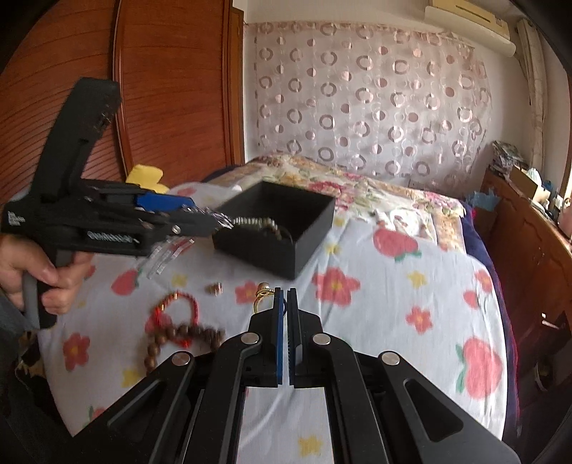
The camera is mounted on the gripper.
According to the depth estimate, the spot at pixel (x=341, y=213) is 92.5 cm from the camera.
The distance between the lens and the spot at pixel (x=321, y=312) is 21.8 cm.
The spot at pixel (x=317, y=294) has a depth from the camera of 23.8 cm.
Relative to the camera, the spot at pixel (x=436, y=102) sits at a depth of 125.0 cm.
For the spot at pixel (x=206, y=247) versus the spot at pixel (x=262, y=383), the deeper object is the spot at pixel (x=206, y=247).
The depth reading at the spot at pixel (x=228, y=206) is 29.8 cm.
